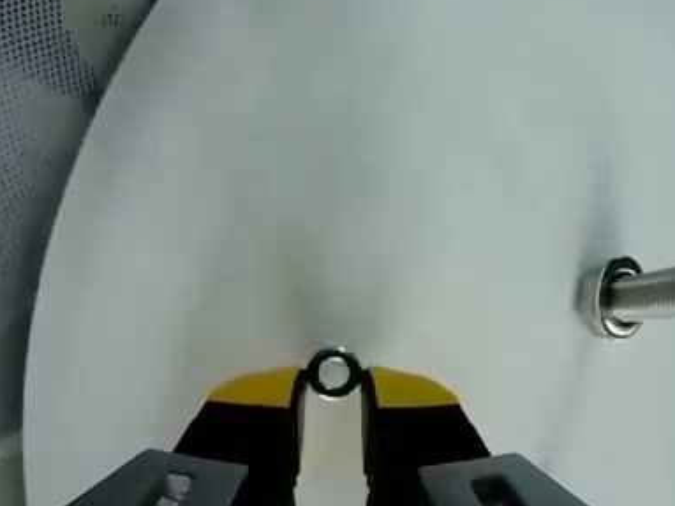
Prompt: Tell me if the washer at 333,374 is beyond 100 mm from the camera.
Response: Yep

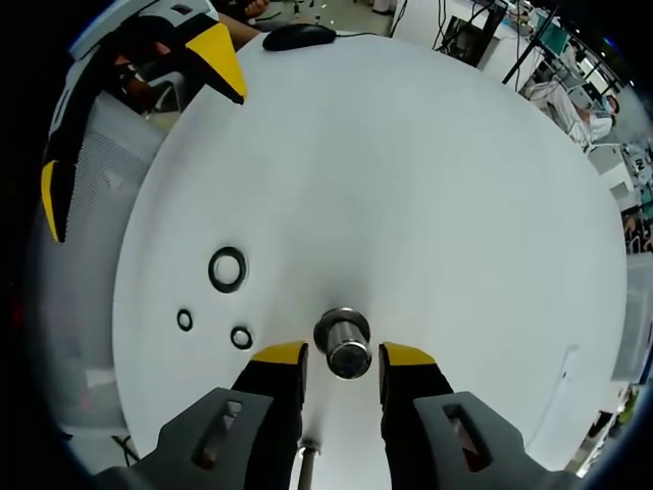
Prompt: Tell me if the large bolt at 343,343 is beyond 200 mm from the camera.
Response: Nope

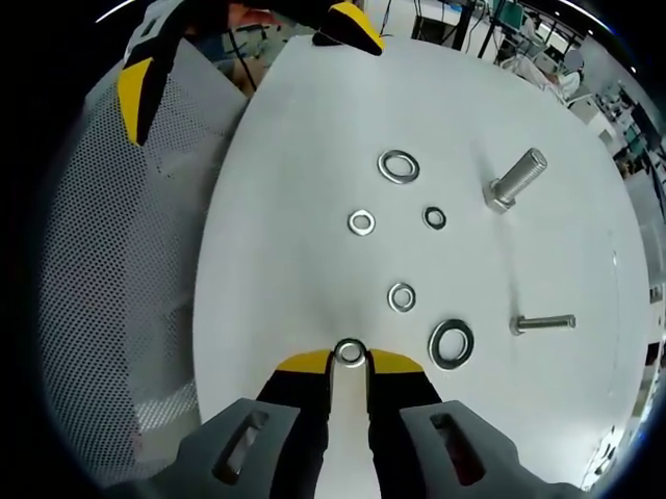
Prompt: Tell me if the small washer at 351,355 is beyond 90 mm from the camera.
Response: Yep

